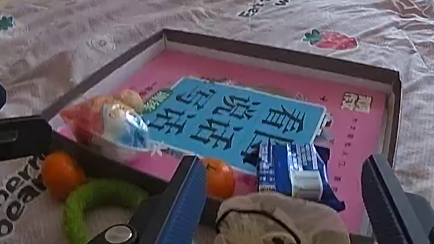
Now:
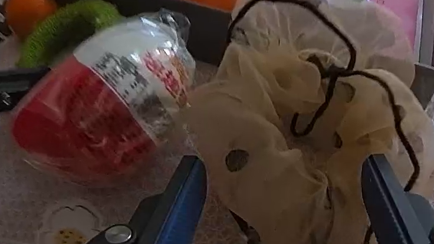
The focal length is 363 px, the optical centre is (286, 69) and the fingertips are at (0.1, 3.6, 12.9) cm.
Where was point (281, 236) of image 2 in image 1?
out of view
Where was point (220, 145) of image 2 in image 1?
out of view
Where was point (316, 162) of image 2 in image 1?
out of view
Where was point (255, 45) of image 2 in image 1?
[233, 236]
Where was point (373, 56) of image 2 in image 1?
[318, 233]
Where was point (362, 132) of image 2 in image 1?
out of view
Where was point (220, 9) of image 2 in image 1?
[211, 196]
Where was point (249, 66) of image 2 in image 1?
out of view
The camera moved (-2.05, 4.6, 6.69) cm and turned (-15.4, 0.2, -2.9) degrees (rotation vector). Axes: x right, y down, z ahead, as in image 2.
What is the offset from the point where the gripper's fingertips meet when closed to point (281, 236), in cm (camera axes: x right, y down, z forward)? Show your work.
In image 1: out of view, so can't triangulate
Depth by eye ≈ 11.1 cm
Right of the camera ≈ -0.2 cm
Down from the camera ≈ 5.5 cm
Offset = (right, down, depth) − fingertips = (-0.2, 5.5, 11.1) − (0.1, 3.6, 12.9) = (-0.3, 1.9, -1.8) cm
Between the fingers? maybe
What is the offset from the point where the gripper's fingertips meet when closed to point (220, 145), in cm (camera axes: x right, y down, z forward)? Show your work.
In image 1: out of view, so can't triangulate
Depth by eye ≈ 11.5 cm
Right of the camera = (x − centre x) × depth / focal length = (220 − 286) × 11.5 / 363 = -2.1 cm
Down from the camera = (y − centre y) × depth / focal length = (145 − 69) × 11.5 / 363 = 2.4 cm
Offset = (right, down, depth) − fingertips = (-2.1, 2.4, 11.5) − (0.1, 3.6, 12.9) = (-2.2, -1.2, -1.4) cm
Between the fingers? maybe
